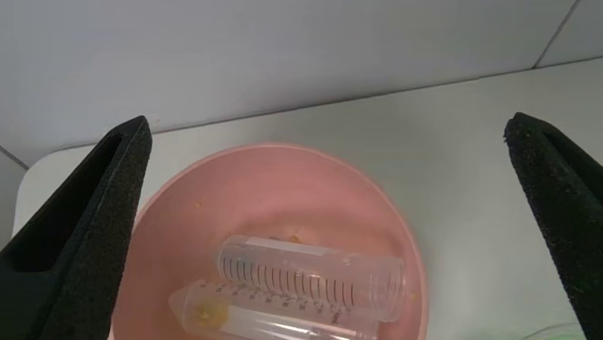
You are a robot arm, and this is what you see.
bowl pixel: [183, 205]
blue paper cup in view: no
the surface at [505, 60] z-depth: 33.6 cm
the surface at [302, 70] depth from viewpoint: 30.5 cm
